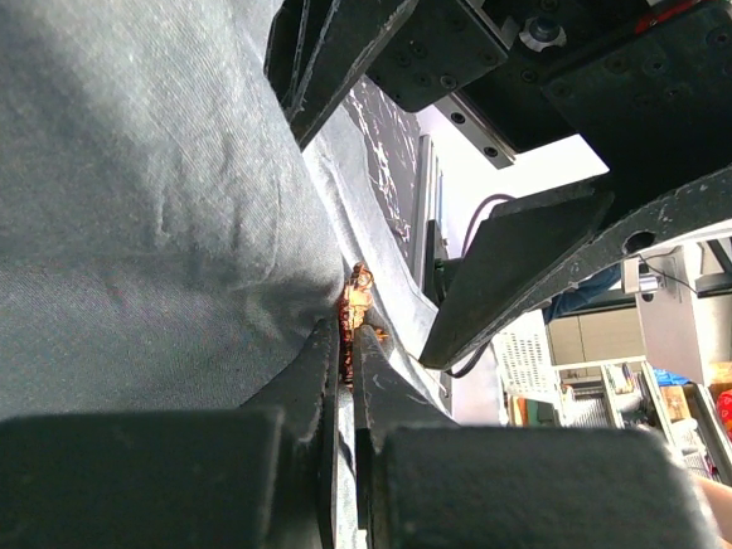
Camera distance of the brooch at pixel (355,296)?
roughly 147 mm

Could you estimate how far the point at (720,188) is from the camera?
roughly 139 mm

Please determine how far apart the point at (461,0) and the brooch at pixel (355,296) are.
roughly 91 mm

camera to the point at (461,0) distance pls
roughly 141 mm

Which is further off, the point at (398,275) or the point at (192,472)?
the point at (398,275)

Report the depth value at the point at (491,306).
roughly 168 mm

